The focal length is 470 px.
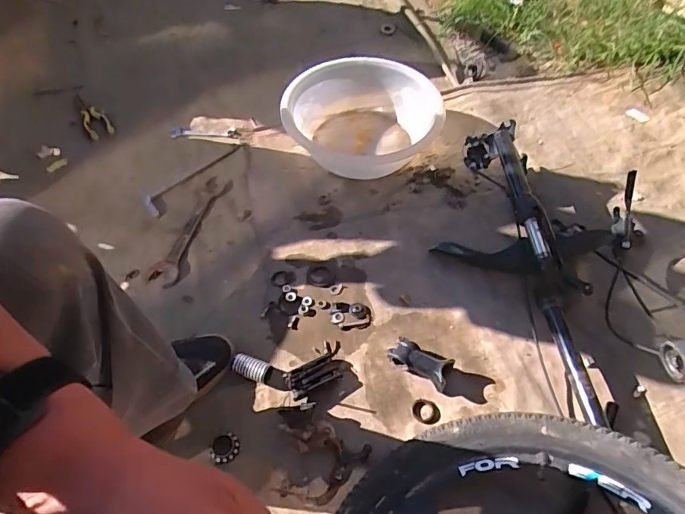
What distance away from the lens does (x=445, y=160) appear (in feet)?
3.35

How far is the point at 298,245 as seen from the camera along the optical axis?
0.90 metres

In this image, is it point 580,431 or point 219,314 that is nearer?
point 580,431

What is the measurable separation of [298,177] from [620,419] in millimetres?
717

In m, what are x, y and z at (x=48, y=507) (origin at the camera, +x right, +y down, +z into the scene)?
(-0.140, 0.119, 0.223)

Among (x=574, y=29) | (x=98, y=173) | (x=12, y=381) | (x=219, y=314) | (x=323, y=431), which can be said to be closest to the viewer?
(x=12, y=381)

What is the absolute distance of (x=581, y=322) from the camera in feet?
2.61

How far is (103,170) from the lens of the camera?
3.410 feet

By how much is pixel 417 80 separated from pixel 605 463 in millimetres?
819

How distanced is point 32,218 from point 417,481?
1.779 ft

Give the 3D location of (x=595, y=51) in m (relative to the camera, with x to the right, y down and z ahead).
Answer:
(0.642, -0.521, 1.196)

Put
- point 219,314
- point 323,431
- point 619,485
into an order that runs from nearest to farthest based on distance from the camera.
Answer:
point 619,485, point 323,431, point 219,314

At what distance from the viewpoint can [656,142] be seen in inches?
40.62

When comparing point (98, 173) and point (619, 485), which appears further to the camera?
point (98, 173)

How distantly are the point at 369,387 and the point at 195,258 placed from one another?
0.40 meters

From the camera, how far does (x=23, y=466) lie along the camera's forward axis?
22.2 cm

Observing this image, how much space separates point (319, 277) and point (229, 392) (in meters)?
0.26

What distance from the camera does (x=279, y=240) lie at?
0.92 m

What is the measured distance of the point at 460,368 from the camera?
2.497ft

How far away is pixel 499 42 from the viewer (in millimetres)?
1191

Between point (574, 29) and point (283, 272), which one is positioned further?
point (574, 29)

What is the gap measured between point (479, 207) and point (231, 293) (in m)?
0.51

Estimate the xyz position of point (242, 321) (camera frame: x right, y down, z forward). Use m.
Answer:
(-0.173, 0.112, 0.813)
